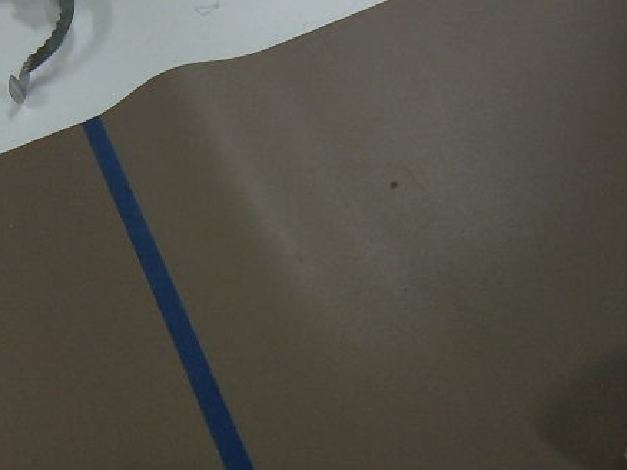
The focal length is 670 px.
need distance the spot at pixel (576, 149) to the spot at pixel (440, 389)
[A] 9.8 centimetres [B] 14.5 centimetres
B
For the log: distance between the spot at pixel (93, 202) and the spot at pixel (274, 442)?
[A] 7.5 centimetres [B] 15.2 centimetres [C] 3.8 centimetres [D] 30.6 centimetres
B
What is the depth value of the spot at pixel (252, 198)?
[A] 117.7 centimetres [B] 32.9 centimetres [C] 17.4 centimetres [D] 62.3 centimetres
B
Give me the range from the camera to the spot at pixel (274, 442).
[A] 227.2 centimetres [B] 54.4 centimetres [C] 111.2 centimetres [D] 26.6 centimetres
D
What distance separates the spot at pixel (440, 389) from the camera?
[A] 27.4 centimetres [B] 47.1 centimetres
A
